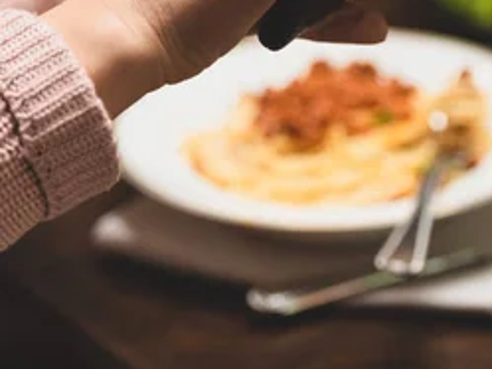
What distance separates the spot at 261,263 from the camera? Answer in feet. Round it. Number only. 4
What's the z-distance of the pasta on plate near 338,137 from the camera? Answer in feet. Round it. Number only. 4
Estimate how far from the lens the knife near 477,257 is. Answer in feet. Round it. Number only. 4
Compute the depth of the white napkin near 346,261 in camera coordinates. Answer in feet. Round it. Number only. 4
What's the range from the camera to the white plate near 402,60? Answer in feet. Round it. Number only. 4
